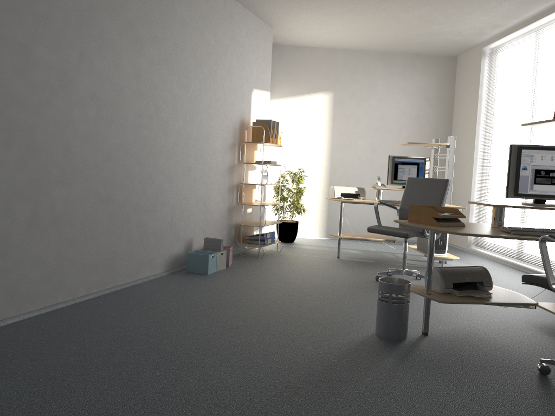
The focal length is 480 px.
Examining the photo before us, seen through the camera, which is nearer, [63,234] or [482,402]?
[482,402]

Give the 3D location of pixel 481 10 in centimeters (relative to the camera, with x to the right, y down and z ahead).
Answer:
(234, -227, 552)

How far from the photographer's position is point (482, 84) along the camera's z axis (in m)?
6.90

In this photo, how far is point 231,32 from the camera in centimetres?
552

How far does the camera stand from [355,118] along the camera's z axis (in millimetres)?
7592

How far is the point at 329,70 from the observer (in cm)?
750

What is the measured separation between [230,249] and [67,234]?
2013 millimetres

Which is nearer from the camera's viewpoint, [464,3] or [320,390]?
[320,390]

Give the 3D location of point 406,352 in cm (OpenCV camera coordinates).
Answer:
(77, 87, 288)

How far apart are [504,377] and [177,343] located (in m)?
1.83

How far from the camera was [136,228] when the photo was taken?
165 inches

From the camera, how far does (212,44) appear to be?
5153mm

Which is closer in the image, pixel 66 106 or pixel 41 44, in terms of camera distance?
pixel 41 44

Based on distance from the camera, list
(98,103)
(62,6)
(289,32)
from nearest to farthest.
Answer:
(62,6) < (98,103) < (289,32)

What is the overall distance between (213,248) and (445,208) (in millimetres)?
2501

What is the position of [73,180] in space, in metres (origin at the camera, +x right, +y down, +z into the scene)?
(-1.49, -0.20, 3.50)

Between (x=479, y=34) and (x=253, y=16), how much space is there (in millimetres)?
3019

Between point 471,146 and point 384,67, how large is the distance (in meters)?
1.82

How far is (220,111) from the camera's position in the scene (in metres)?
5.43

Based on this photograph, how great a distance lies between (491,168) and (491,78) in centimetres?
129

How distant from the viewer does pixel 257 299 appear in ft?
12.8

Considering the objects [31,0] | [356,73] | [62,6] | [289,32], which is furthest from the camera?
[356,73]

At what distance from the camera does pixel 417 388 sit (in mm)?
2390
